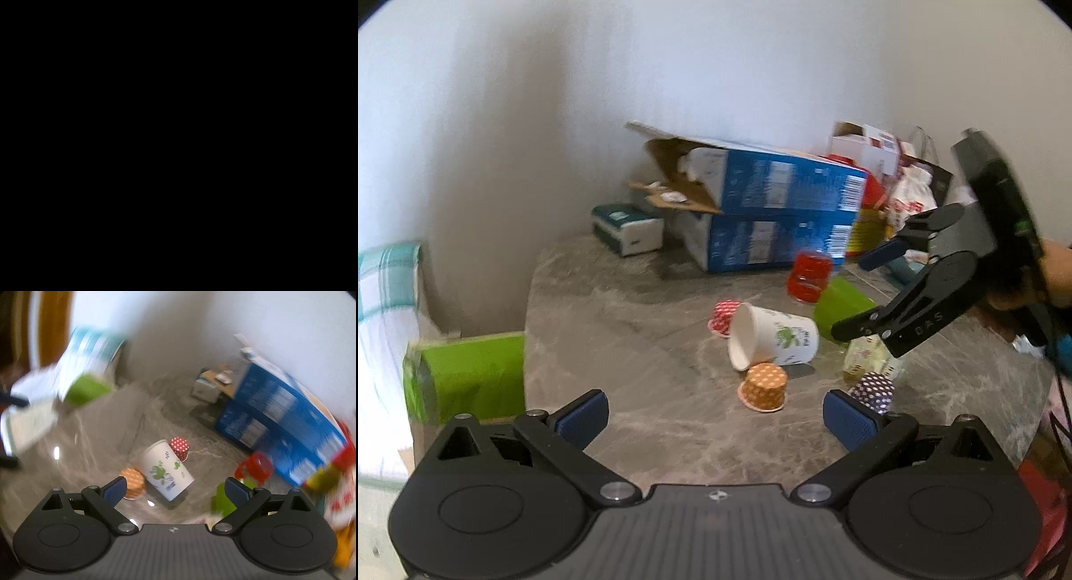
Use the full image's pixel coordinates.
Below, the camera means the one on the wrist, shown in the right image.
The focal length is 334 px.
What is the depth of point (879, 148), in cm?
72.5
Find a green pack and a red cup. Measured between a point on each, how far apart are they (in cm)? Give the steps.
Green pack: pixel (465, 375), depth ≈ 30.7 cm
Red cup: pixel (809, 277), depth ≈ 47.8 cm
Difference in the image plane ≈ 45.2 cm
Depth difference = 47.8 - 30.7 = 17.1 cm
Distance = √(difference in the image plane² + depth difference²) = √(45.2² + 17.1²) = 48.3 cm
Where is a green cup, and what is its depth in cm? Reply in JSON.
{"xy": [843, 308], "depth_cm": 39.0}
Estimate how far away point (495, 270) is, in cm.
60.1
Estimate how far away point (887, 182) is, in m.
0.790
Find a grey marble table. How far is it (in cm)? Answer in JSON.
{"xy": [626, 321], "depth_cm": 41.1}
